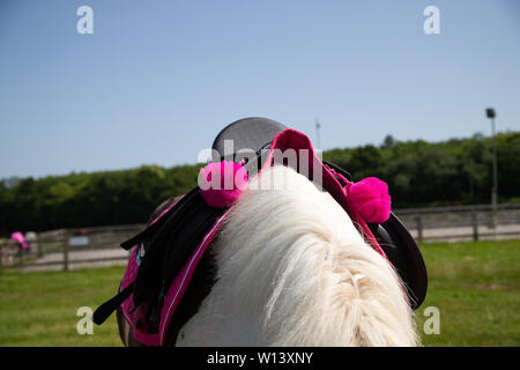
Of pixel x=387, y=317 and the pink pom pom at pixel x=222, y=183, the shallower in depth is pixel x=387, y=317.
Between pixel x=298, y=259 and the black saddle, the one closer to the camera is pixel x=298, y=259.
Measured from the camera, pixel x=332, y=258 is 632 mm away.
From the pink pom pom at pixel x=222, y=183 to the black saddle at pixel x=199, y=217 it is 84 mm.
A string stretched from pixel x=298, y=259 to pixel x=332, y=258 would measure 40 mm.
The scene depth at pixel x=287, y=244 is 655 mm.
